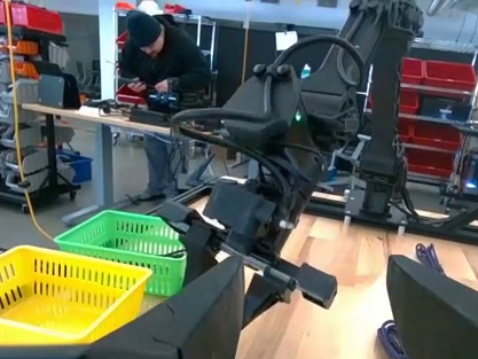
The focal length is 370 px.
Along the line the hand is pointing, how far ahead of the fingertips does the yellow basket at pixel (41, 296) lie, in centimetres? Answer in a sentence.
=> To be level with the yellow basket at pixel (41, 296), the gripper must still advance 24 cm.
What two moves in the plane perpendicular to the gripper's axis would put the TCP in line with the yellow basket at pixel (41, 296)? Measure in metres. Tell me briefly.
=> It's 0.27 m left and 0.16 m down.
